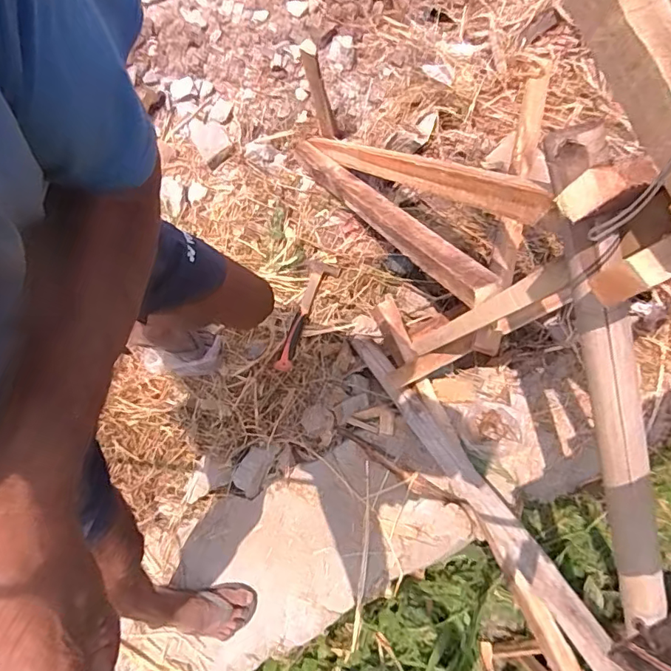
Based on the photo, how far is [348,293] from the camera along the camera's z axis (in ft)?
4.317

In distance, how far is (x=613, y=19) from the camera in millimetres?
400

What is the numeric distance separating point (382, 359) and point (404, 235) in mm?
355

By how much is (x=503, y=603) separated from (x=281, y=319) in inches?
49.25

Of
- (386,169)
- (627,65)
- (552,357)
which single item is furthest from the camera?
(552,357)

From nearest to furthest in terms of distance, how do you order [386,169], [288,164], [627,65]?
1. [627,65]
2. [386,169]
3. [288,164]

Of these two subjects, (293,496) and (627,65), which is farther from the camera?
(293,496)

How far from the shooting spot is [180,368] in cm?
120.3

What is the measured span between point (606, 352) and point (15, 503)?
55.6cm

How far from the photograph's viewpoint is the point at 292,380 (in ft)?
3.991

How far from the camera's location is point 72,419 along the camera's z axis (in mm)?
254

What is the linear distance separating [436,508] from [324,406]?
1.177 ft

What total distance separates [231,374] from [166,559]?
448 mm

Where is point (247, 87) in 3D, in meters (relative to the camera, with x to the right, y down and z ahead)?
(-0.277, -0.782, 1.496)

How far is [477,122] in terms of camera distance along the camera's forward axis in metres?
1.411

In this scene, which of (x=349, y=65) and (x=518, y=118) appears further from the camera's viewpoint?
(x=349, y=65)

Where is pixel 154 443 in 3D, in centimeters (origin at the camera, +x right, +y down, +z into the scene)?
(-43.9, 26.1, 117.6)

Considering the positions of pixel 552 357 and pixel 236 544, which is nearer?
pixel 236 544

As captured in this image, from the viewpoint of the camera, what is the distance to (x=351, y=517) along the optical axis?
1183 millimetres

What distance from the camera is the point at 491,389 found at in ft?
4.164

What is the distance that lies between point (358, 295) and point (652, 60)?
96.0 centimetres

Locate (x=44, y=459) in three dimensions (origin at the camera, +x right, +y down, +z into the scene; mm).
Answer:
(-146, 62, 241)

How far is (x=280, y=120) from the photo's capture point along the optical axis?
1532mm
